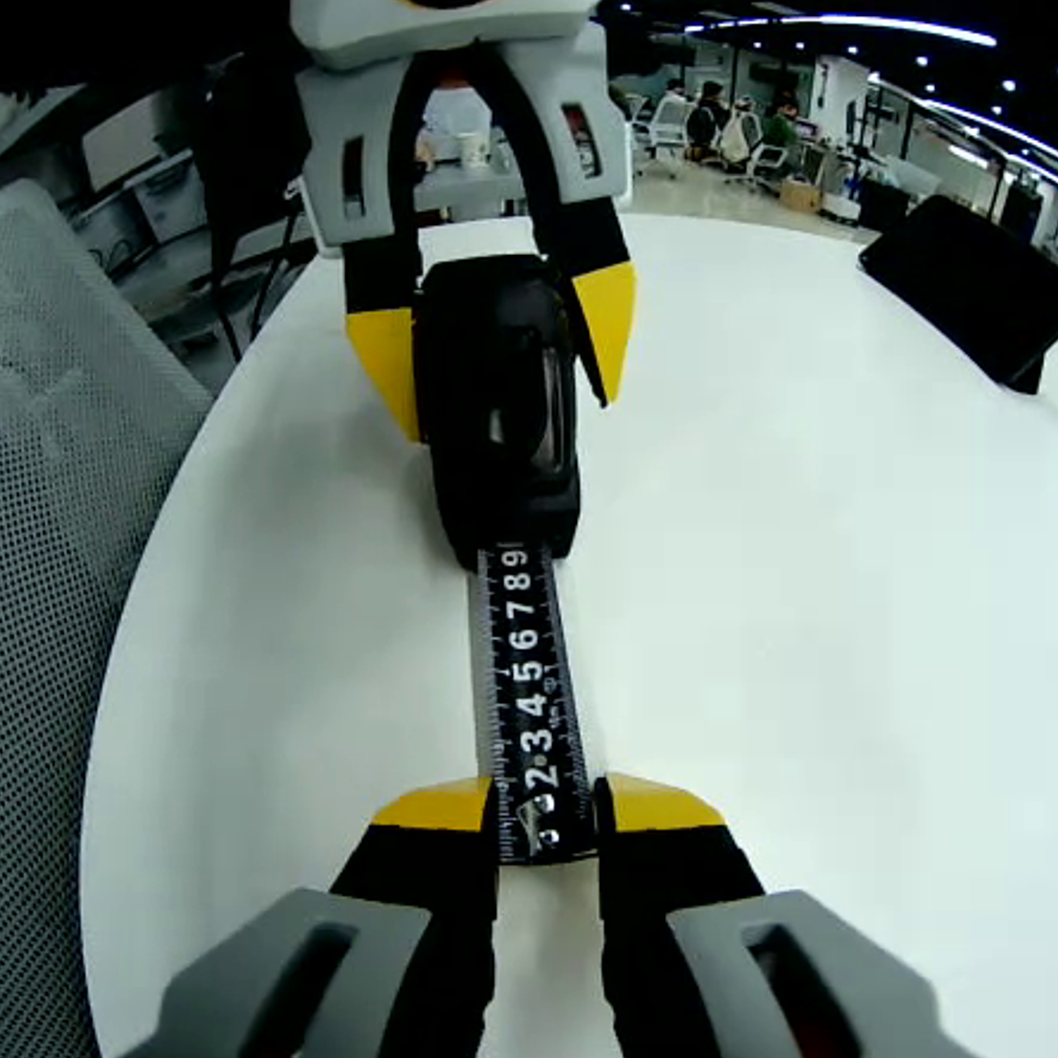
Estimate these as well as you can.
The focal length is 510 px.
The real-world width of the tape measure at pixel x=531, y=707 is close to 2.3 cm.
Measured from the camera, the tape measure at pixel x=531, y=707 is 12.8 cm away.
